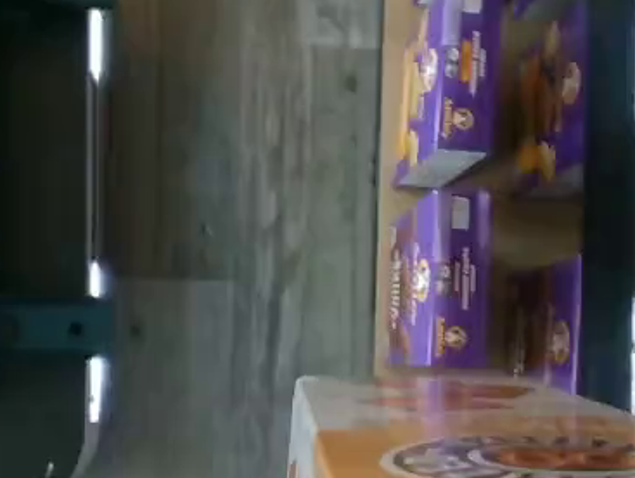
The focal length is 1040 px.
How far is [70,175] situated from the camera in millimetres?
731

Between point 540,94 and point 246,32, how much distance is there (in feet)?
1.059

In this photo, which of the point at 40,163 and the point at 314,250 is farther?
the point at 314,250

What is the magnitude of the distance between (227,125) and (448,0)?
1.065 ft

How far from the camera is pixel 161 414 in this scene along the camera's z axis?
1.039 meters

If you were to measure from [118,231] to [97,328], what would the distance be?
1.209 feet

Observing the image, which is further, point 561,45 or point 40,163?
point 561,45

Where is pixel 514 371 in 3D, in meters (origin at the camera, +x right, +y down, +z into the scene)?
(0.183, 0.122, 0.955)

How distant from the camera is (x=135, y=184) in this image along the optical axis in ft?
3.485

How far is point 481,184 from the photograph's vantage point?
1.013m

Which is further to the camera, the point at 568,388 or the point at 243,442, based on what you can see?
the point at 243,442

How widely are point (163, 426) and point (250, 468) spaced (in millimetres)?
96

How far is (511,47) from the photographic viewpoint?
3.382ft

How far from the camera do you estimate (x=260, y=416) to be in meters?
1.047

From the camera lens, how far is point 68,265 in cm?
72.3

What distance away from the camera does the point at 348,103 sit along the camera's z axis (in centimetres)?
109.1

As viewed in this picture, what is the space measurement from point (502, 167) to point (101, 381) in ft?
1.505

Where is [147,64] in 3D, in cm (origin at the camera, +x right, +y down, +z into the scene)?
(-17.2, -17.6, 107.8)

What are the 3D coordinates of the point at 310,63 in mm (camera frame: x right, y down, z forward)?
(-7, -182, 1092)

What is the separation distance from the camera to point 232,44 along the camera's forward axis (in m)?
1.088

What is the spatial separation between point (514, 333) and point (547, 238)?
11.0 cm
